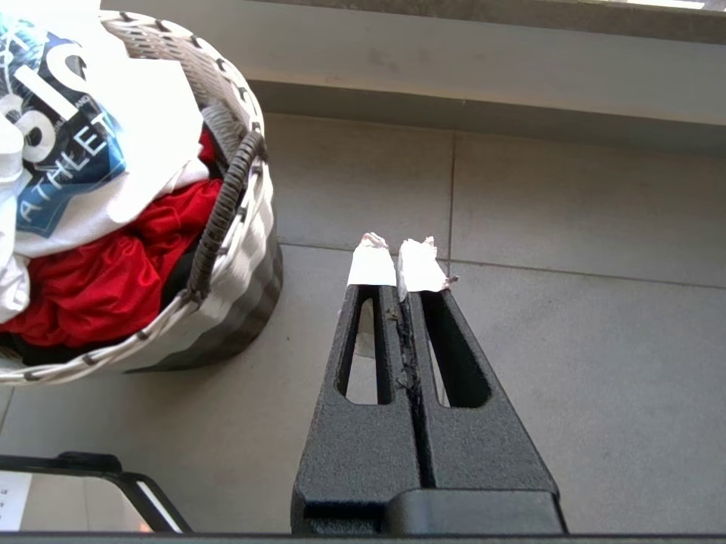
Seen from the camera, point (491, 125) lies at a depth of 31 inches.
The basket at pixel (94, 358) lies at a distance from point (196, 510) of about 15 inches.
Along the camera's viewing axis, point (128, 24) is 18 inches out.
